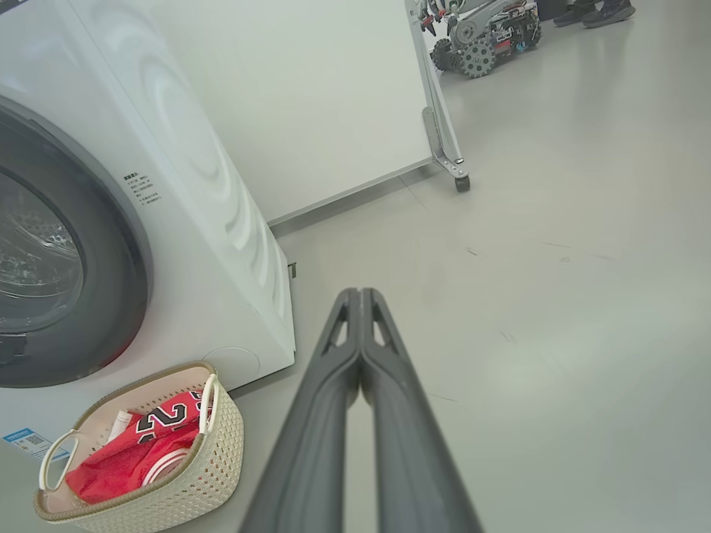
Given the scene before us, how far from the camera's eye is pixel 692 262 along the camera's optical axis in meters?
0.666

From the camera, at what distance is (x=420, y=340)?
0.744m

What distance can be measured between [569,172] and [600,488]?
880 mm

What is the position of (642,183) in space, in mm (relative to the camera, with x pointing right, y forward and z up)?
(695, 899, 202)

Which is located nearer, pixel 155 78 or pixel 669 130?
pixel 155 78

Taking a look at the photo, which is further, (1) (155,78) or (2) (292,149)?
(2) (292,149)

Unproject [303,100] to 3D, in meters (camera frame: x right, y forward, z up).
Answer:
(-0.157, 1.118, 0.493)

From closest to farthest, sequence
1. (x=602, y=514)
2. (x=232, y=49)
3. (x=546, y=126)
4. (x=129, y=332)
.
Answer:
(x=602, y=514), (x=129, y=332), (x=232, y=49), (x=546, y=126)

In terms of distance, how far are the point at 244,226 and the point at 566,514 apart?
771 millimetres

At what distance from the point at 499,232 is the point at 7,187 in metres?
0.974

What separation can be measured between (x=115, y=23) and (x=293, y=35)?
1.973 ft

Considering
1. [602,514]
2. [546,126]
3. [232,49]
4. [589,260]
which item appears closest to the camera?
[602,514]

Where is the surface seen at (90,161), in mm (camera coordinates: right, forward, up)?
(-359, 489, 143)

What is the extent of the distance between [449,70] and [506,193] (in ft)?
6.095

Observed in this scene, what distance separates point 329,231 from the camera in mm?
1293

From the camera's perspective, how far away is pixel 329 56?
42.82 inches

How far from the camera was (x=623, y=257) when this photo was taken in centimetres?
73.3

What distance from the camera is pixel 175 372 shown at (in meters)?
0.665

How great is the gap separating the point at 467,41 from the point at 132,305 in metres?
2.521

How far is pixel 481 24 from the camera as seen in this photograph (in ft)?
7.623

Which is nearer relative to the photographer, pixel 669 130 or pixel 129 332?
pixel 129 332

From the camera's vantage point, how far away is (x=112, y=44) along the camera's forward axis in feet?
1.660

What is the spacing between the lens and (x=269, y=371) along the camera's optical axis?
0.739 meters
